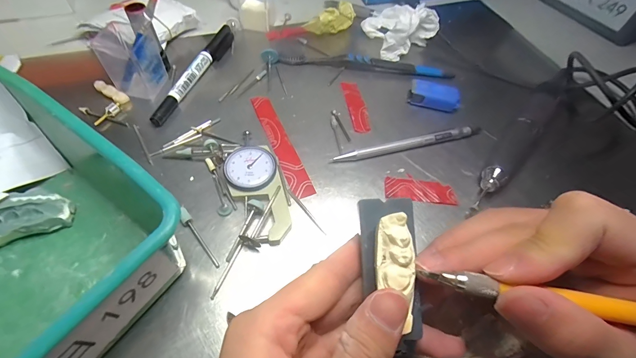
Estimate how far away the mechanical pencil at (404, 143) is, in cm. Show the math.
Edges: (330, 160), (480, 128)
Real size across the view ≈ 12.8 cm
Size in pixels = √((480 - 330)² + (160 - 128)²) = 153 px
Focal length ≈ 310 px
Depth = focal length × real size / size in pixels = 310 × 12.8 / 153 = 25.9 cm
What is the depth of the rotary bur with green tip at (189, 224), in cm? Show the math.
Edges: (181, 206), (218, 268)
Real size across the view ≈ 4.7 cm
Size in pixels = √((218 - 181)² + (268 - 206)²) = 72 px
Depth = focal length × real size / size in pixels = 310 × 4.7 / 72 = 20.2 cm
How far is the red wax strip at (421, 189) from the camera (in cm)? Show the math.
Edges: (384, 187), (455, 195)
Real size across the view ≈ 5.6 cm
Size in pixels = √((455 - 384)² + (195 - 187)²) = 71 px
Depth = focal length × real size / size in pixels = 310 × 5.6 / 71 = 24.5 cm
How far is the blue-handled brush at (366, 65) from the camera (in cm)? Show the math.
Edges: (278, 59), (453, 74)
Real size across the view ≈ 17.9 cm
Size in pixels = √((453 - 278)² + (74 - 59)²) = 176 px
Depth = focal length × real size / size in pixels = 310 × 17.9 / 176 = 31.5 cm
